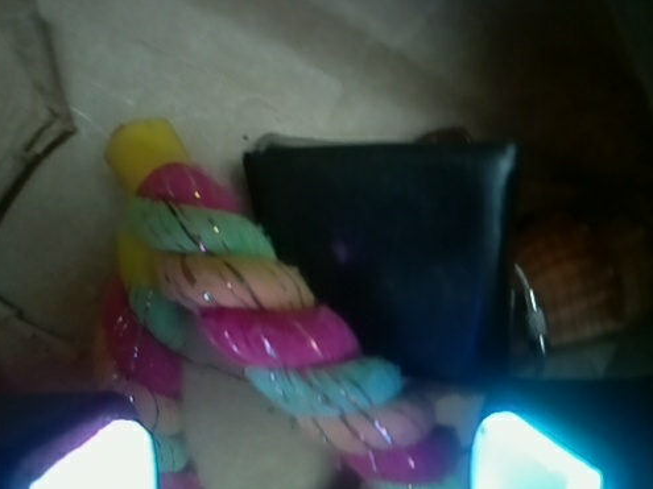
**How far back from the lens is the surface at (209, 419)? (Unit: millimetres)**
That's 97 millimetres.

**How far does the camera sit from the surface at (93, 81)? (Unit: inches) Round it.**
Its depth is about 3 inches.

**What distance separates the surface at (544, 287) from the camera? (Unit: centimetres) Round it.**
10 centimetres or so.

